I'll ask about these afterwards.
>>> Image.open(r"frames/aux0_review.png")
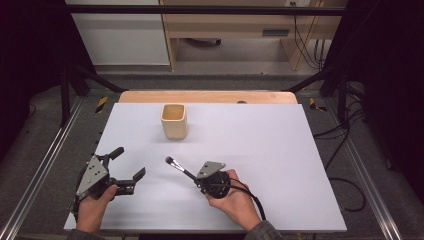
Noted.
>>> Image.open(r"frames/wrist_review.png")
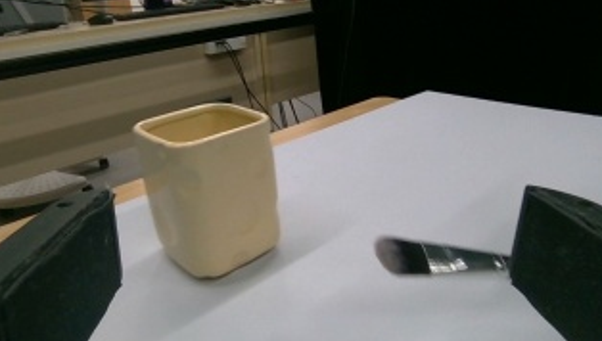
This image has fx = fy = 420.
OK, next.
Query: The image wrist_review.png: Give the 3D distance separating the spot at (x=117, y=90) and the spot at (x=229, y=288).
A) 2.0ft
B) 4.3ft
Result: B
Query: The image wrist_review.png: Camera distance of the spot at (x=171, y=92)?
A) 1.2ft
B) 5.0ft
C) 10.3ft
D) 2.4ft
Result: B
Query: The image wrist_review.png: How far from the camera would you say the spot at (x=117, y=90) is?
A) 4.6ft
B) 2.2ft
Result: A
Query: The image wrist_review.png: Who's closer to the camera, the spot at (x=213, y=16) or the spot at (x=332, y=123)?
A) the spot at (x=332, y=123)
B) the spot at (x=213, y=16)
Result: A
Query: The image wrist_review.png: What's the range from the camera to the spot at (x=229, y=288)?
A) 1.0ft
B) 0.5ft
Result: A
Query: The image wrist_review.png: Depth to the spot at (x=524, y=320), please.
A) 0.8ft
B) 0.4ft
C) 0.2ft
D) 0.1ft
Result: A
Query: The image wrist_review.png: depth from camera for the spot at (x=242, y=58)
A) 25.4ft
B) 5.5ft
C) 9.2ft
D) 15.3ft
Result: B
